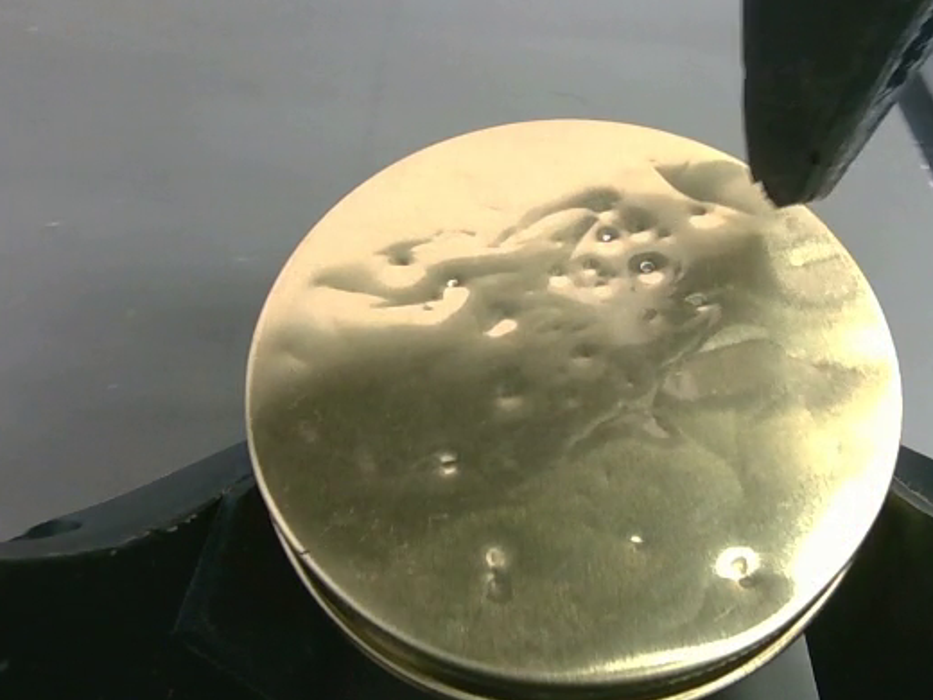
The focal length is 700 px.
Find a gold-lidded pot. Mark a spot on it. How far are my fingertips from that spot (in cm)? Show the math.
Where the fingertips would meet: pixel (567, 400), depth ≈ 14.9 cm
Gold-lidded pot: pixel (576, 390), depth ≈ 8.3 cm
Ahead = object depth - fingertip depth = 8.3 - 14.9 = -6.6 cm
Right of the fingertips ≈ 0.1 cm
Down from the fingertips ≈ -1.0 cm
Distance = sqrt(ahead^2 + right^2 + down^2) = sqrt((-6.6)^2 + 0.1^2 + (-1.0)^2) = 6.7 cm
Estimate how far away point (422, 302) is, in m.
0.090
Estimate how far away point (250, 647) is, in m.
0.091
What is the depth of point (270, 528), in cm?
9.6
